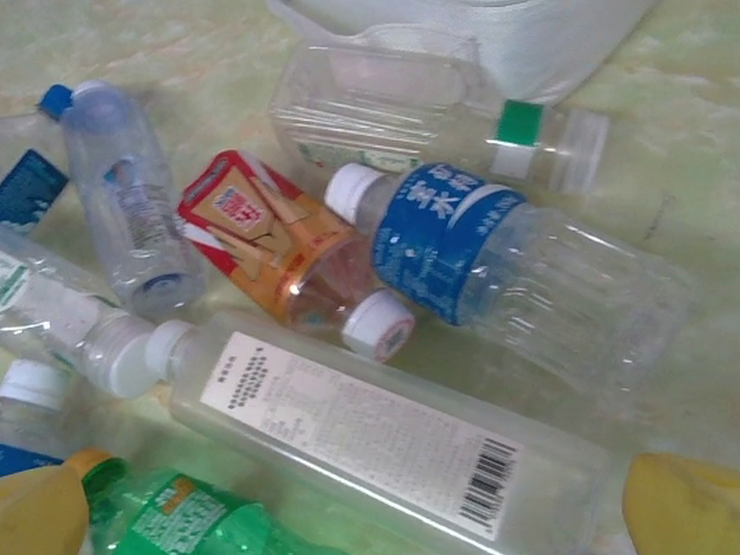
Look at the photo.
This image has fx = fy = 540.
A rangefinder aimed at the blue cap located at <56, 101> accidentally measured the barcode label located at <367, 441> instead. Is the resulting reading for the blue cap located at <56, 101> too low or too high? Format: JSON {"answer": "too low"}
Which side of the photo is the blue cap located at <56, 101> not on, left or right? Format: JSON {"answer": "right"}
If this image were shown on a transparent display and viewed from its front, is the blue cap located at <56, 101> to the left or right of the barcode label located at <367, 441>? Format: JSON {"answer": "left"}
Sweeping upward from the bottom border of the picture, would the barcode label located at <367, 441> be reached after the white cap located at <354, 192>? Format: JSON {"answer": "no"}
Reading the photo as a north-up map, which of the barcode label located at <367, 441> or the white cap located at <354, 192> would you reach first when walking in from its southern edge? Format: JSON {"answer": "the barcode label"}
